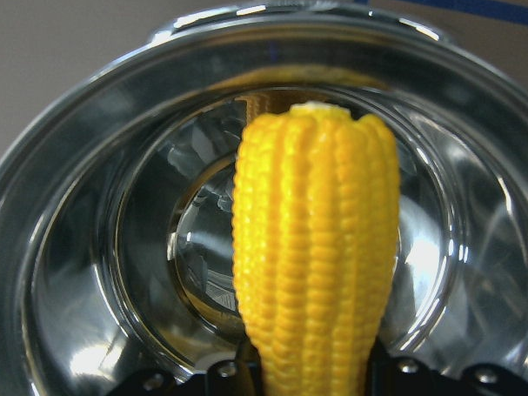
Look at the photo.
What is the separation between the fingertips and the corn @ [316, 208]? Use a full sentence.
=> The straight-line distance between the gripper tips and the corn @ [316, 208] is 76 millimeters.
